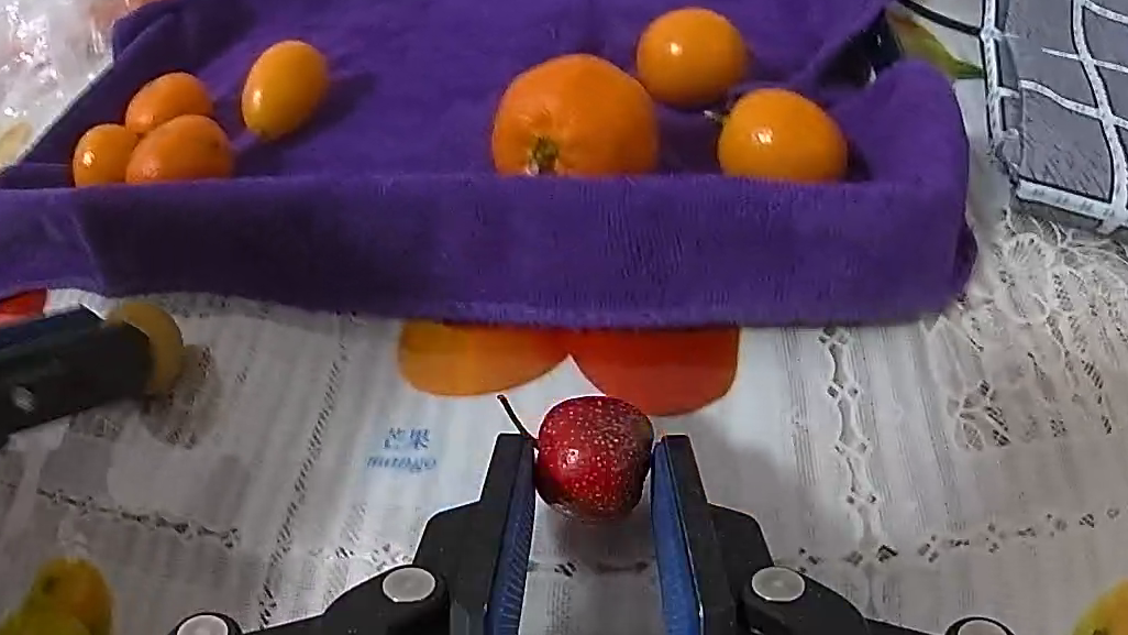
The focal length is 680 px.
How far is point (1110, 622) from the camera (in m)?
0.094
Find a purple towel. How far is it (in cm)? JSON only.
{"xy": [471, 218], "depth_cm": 15.0}
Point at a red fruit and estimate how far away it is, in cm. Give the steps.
Pixel: (592, 455)
Edges: (590, 522), (597, 396)
Size in the image = √((597 - 590)² + (522 - 396)²) = 126 px
Actual size ≈ 2.2 cm
Depth = focal length · actual size / size in the image = 680 · 2.2 / 126 = 11.9 cm
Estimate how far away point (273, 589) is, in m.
0.125
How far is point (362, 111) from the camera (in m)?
0.238
